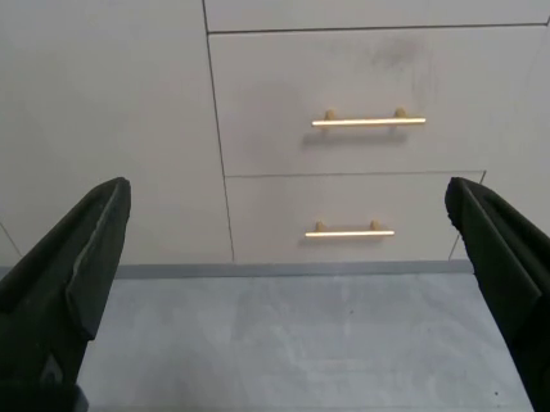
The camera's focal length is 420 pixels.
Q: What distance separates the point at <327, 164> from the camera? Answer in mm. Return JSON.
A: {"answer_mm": 627}
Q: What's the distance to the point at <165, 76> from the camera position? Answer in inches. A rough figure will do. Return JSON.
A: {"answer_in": 20}
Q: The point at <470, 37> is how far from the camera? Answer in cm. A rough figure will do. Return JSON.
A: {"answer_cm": 50}
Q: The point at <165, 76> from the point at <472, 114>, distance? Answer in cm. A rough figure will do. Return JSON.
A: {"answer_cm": 41}
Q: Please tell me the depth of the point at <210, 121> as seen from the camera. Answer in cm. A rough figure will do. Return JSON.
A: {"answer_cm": 57}
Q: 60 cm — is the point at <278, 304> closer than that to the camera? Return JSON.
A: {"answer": false}
